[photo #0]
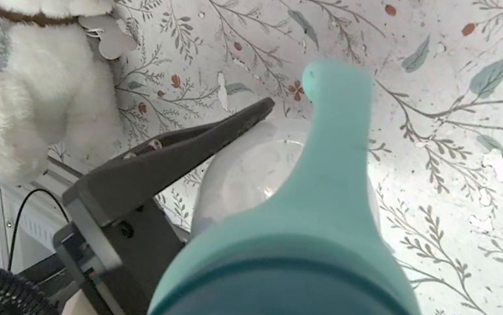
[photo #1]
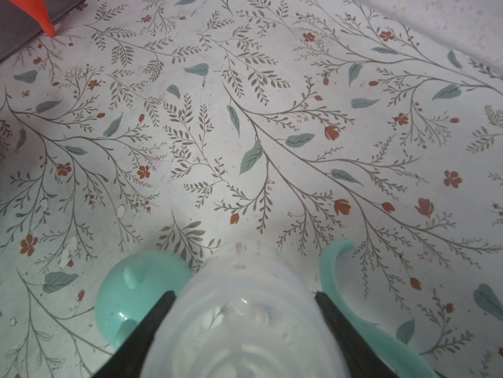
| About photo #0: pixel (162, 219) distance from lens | 199 mm. |
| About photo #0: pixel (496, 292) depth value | 291 mm. |
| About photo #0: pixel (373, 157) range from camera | 313 mm. |
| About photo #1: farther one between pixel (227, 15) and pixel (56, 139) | Pixel (227, 15). |
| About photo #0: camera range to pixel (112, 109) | 436 mm. |
